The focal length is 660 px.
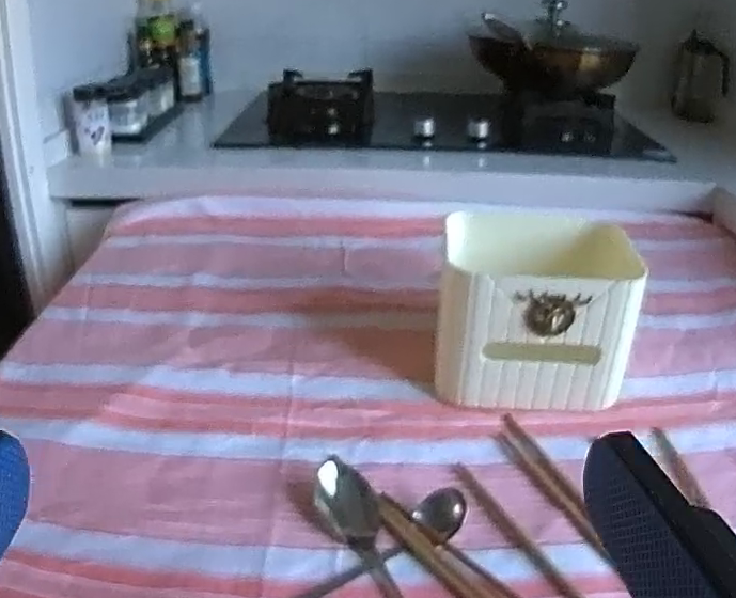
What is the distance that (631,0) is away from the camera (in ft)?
4.25

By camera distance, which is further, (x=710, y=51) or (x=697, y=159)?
(x=710, y=51)

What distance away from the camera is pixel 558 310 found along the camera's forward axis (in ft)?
1.59

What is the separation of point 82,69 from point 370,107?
0.53 m

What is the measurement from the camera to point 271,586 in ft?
1.24

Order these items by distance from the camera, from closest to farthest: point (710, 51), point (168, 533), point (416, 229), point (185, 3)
point (168, 533), point (416, 229), point (710, 51), point (185, 3)

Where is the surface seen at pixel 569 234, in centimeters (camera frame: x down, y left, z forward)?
(-5.7, -18.7, 58.7)

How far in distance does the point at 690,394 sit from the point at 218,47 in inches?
48.08

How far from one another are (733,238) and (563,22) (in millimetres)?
515

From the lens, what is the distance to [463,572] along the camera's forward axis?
38.8 centimetres

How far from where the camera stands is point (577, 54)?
3.288 ft

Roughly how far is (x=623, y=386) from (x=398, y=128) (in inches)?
26.86

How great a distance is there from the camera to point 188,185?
920mm

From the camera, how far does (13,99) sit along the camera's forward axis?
808 millimetres

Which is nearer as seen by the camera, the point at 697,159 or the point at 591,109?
the point at 697,159

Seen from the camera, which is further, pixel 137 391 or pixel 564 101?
pixel 564 101

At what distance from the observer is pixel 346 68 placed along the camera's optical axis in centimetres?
139.5

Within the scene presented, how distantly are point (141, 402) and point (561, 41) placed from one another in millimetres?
900

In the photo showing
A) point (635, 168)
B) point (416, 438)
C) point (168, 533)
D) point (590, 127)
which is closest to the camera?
point (168, 533)

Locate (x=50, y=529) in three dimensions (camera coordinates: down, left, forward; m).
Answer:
(0.163, 0.214, 0.397)

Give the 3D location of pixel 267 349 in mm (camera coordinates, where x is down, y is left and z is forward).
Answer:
(47, 92, 606)

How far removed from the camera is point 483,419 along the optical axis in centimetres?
52.6

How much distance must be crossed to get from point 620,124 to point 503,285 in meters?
0.86
